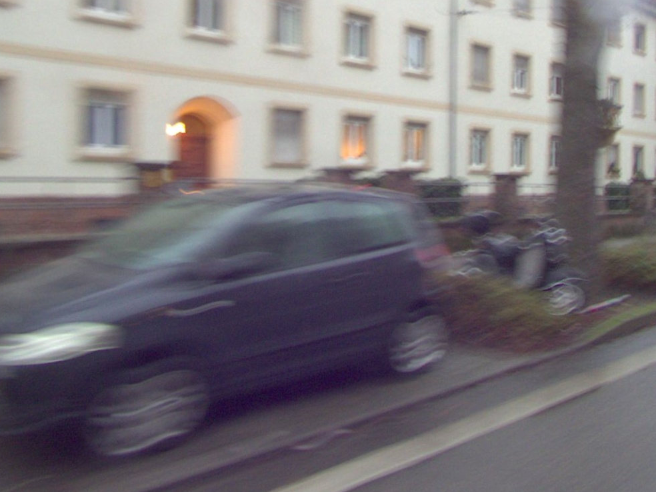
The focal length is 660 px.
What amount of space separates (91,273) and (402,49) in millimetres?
18339

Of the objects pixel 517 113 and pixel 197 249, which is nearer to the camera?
pixel 197 249

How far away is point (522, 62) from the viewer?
1018 inches

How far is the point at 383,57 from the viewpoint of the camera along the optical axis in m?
20.4

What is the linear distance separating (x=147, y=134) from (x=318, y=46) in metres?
5.96

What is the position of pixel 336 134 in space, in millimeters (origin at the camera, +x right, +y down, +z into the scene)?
(238, -3159, 19304)

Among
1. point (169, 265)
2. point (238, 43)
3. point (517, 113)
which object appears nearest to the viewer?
point (169, 265)

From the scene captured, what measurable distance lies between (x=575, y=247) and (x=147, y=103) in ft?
34.5

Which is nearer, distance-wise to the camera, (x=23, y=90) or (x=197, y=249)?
(x=197, y=249)

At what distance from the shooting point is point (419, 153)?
74.3ft

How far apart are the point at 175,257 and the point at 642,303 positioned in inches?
238

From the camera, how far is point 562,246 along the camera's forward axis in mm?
8388

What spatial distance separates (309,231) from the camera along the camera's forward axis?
16.3 feet

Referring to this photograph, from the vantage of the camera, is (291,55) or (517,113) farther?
(517,113)

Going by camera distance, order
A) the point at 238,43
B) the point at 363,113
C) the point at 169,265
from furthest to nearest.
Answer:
1. the point at 363,113
2. the point at 238,43
3. the point at 169,265

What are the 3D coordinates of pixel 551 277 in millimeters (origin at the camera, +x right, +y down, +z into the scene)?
(2516, 331, 7666)

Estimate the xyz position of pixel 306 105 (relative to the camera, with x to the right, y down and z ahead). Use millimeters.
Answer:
(-618, -3830, 18412)

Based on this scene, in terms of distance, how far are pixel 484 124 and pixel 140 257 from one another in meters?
20.8

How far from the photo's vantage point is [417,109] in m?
21.6

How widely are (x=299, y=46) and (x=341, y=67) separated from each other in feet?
5.03

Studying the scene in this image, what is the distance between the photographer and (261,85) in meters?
17.3

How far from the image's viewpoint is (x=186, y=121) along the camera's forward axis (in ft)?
60.3

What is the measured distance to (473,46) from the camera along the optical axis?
76.8ft
